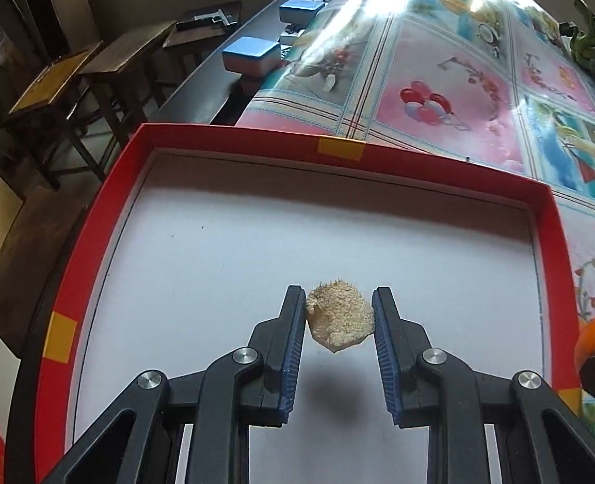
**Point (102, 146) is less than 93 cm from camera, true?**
No

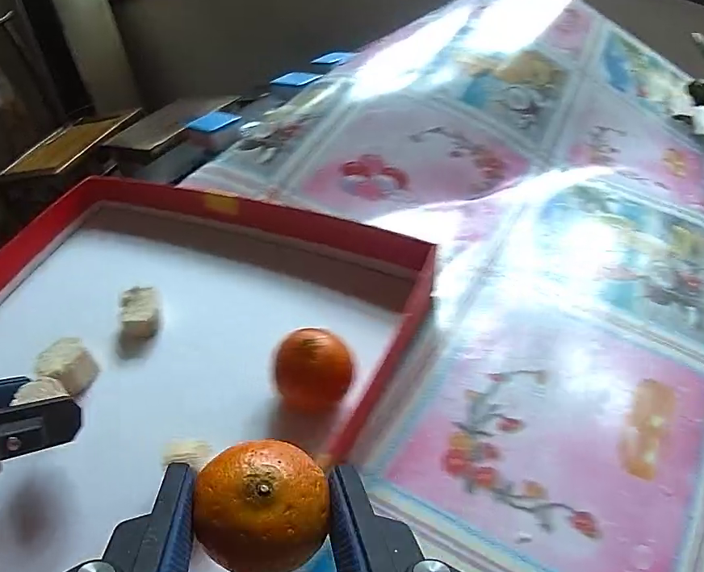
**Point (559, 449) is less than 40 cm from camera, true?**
Yes

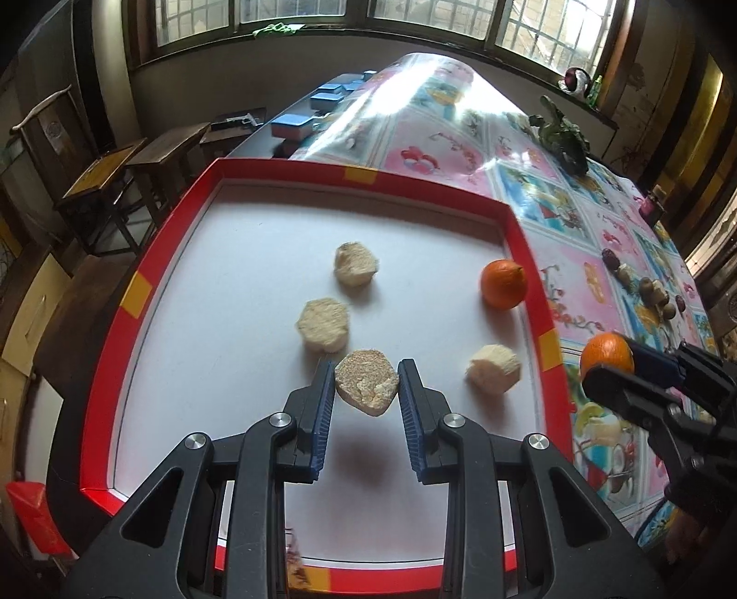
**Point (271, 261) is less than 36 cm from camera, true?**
Yes

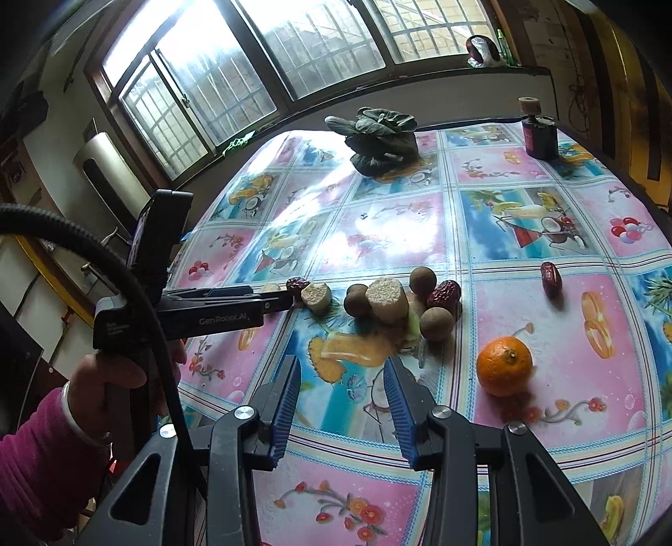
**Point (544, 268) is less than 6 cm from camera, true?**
No

